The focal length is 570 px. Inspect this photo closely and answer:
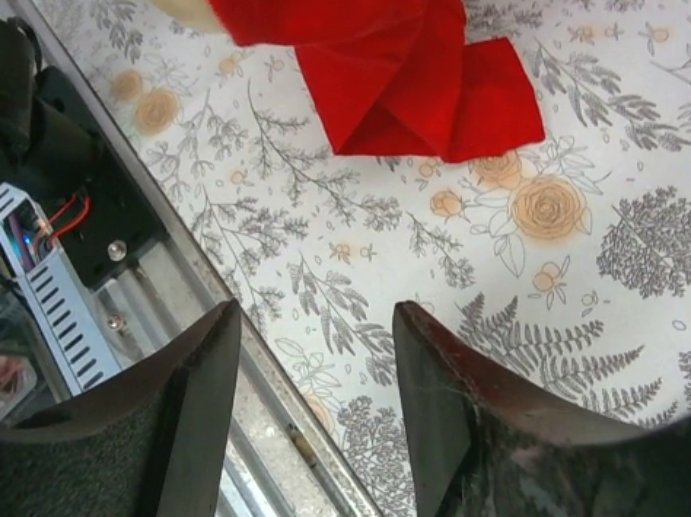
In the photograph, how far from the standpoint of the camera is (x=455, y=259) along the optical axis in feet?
1.124

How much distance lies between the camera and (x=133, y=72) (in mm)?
448

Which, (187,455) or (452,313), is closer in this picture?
(187,455)

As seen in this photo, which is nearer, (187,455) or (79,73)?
(187,455)

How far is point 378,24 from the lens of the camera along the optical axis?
0.664ft

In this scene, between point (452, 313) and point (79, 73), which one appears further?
point (79, 73)

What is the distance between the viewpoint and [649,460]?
42 mm

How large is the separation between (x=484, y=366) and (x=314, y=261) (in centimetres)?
26.7

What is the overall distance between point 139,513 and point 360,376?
0.275 meters

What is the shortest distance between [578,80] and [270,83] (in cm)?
20.7

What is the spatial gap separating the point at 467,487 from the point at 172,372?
0.165ft

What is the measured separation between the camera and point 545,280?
12.86 inches

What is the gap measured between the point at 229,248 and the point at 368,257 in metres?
0.096

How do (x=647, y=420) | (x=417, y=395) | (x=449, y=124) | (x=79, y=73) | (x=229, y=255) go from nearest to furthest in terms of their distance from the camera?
(x=417, y=395) < (x=647, y=420) < (x=449, y=124) < (x=229, y=255) < (x=79, y=73)

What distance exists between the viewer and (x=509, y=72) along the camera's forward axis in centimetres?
35.5

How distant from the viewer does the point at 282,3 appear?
16.4cm

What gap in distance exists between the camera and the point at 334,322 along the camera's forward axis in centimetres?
35.2

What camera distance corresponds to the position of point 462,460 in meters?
0.083

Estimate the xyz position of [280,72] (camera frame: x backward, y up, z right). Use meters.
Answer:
(-0.411, 0.136, -0.047)

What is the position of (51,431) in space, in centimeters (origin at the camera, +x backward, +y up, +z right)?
(-6.6, -2.0, -3.5)

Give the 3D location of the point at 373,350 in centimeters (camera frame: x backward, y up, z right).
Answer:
(-34.1, -5.4, 1.6)

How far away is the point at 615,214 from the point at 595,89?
0.081 metres

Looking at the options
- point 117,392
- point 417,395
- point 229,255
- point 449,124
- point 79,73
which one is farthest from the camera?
point 79,73
